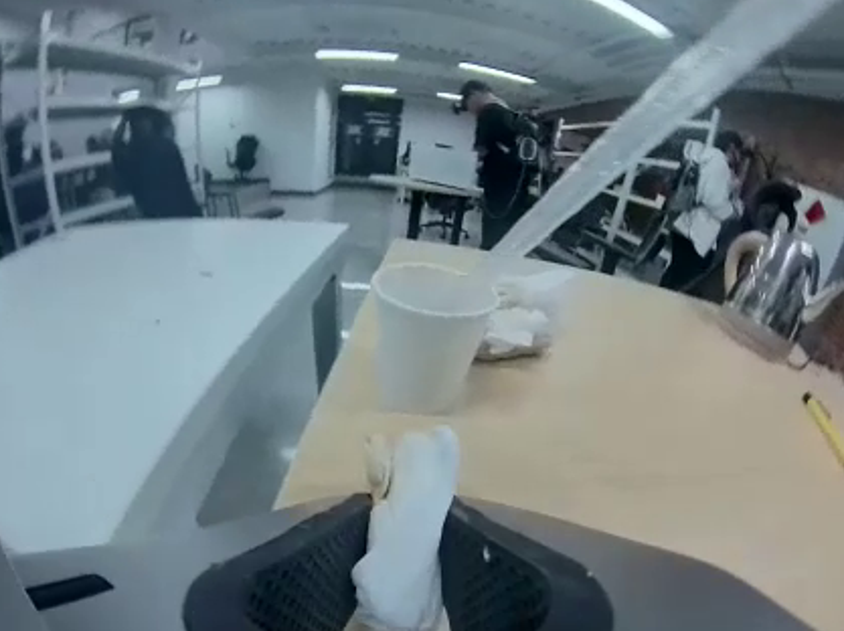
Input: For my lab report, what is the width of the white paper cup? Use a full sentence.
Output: The width across the white paper cup works out to 5.7 cm.
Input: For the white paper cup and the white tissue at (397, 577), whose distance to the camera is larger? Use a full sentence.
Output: Checking the white paper cup against the white tissue at (397, 577), the farther from the camera turns out to be the white paper cup.
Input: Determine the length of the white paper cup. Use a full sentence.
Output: Based on the photo, the length of the white paper cup is estimated at 9.5 cm.
